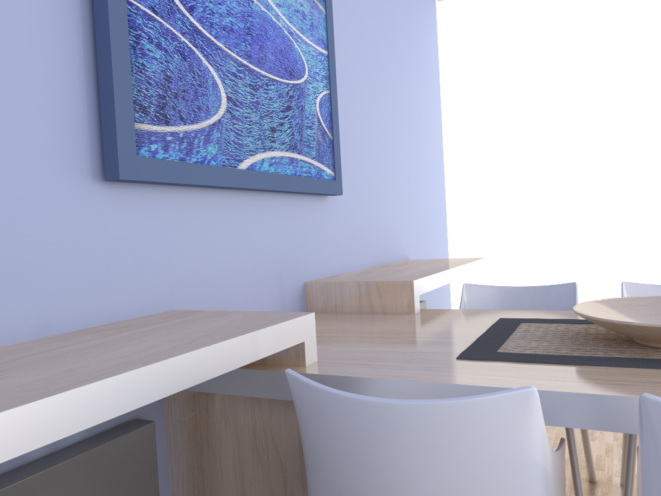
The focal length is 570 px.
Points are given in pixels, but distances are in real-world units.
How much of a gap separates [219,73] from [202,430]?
104 cm

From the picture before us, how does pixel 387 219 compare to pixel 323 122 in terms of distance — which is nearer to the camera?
pixel 323 122

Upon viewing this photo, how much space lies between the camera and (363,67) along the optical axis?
295cm

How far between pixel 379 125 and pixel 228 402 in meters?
2.02

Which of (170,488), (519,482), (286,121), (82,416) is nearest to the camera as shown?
(82,416)

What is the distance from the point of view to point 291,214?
88.3 inches

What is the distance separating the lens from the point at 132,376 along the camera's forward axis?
89 cm

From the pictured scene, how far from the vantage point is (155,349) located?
106cm

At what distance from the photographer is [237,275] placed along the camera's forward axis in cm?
191

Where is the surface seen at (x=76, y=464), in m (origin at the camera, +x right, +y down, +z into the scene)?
(-0.55, 0.47, 1.24)

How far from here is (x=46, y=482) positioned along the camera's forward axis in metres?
1.17

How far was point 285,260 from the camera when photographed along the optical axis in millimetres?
2192

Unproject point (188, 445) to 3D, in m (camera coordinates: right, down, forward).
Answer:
(-0.39, 0.54, 1.56)

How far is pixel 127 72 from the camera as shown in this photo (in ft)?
4.66

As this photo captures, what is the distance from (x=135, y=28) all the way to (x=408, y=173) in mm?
2277

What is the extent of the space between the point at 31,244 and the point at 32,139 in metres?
0.23

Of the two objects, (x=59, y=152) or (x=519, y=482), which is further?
(x=59, y=152)

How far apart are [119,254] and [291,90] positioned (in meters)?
0.99

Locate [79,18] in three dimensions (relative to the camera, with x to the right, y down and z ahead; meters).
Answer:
(-0.61, -0.55, 1.38)

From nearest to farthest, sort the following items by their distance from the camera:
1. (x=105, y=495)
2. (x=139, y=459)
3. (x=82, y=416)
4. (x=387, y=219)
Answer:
(x=82, y=416), (x=105, y=495), (x=139, y=459), (x=387, y=219)

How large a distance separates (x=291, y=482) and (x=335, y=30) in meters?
2.02

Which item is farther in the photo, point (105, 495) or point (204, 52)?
point (204, 52)

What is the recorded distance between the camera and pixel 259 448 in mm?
1452
